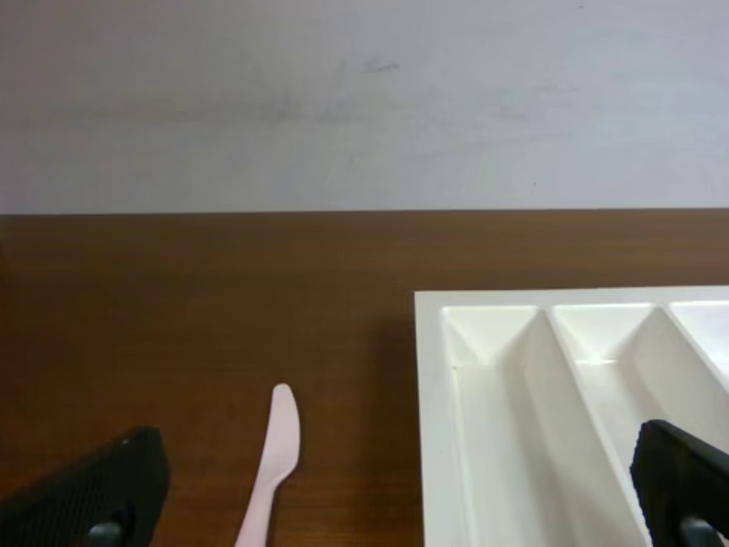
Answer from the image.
Depth-wise, of the spot at pixel (148, 350) and the spot at pixel (615, 73), the nearer is the spot at pixel (148, 350).
A string stretched from the spot at pixel (143, 394) to the spot at pixel (705, 303) would measure 403 mm.
By my estimate, the spot at pixel (705, 303) is 330 mm from the camera.
The spot at pixel (148, 350) and the spot at pixel (615, 73) sit about 540 mm from each other.
Between the spot at pixel (143, 394) and the spot at pixel (538, 468), the greater distance from the camera belongs to the spot at pixel (143, 394).
